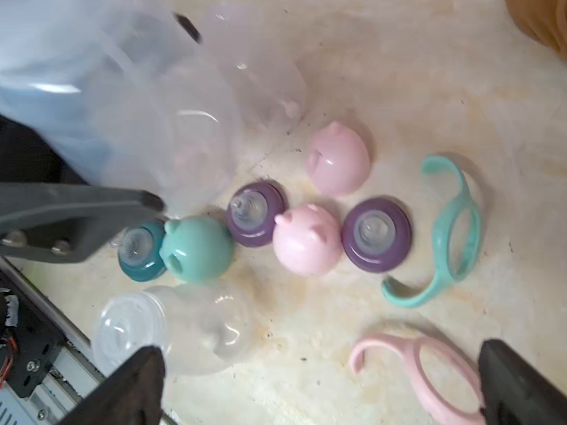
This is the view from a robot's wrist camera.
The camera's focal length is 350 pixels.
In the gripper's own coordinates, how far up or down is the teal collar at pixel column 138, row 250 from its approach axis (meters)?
The gripper should go 0.152 meters down.
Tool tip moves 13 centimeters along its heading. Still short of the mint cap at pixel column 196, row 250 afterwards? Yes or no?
Yes.
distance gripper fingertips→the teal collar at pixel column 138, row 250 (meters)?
Roughly 0.354 meters.
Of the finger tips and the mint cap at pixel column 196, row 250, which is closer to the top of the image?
The mint cap at pixel column 196, row 250 is nearer the top of the image than the finger tips.
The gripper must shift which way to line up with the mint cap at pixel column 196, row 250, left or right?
Pretty sure it's left.
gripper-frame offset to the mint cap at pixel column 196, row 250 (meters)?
You'd move 0.124 meters left, 0.129 meters down and 0.217 meters forward.
